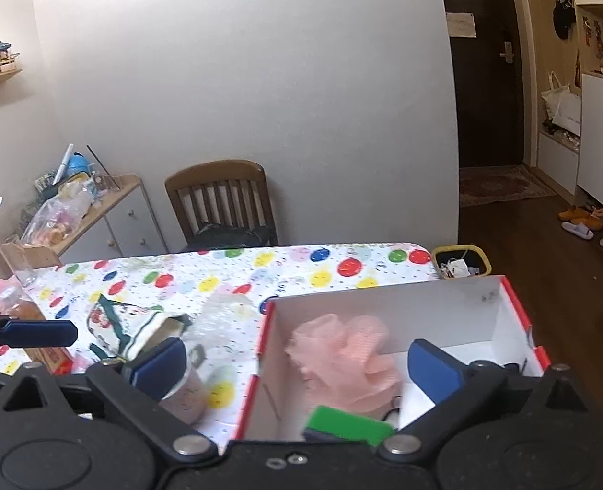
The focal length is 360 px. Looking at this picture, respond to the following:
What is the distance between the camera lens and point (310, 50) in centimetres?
111.0

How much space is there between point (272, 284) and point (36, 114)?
4.423ft

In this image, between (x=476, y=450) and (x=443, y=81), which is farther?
(x=443, y=81)

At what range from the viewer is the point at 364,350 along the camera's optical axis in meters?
0.345

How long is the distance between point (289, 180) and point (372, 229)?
0.385 meters

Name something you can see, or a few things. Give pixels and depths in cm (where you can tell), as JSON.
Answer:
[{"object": "wooden chair", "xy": [220, 201], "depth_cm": 141.5}, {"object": "green-backed sponge", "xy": [347, 426], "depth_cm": 24.4}, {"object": "pink mesh bath pouf", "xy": [347, 361]}, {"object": "bin", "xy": [462, 263], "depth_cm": 134.2}, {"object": "low cabinet", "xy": [115, 229], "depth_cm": 120.4}]

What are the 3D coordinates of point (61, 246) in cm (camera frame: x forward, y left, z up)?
(93.6, 75.2, 0.2)

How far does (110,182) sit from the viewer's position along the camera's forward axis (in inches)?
52.17

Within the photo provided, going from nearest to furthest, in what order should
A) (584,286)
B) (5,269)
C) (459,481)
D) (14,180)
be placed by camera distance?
1. (459,481)
2. (5,269)
3. (14,180)
4. (584,286)

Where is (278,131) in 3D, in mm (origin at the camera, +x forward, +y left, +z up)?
(1271, 85, 420)

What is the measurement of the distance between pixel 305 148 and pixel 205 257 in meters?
0.705

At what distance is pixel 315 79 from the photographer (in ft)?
3.817

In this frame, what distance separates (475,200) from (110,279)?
2.331 meters

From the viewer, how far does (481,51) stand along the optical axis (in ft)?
7.448

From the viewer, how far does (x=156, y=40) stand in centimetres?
111.0

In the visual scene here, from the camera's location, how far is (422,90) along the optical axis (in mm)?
1138

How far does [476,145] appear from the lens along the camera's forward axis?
104.48 inches

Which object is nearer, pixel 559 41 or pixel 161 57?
pixel 161 57
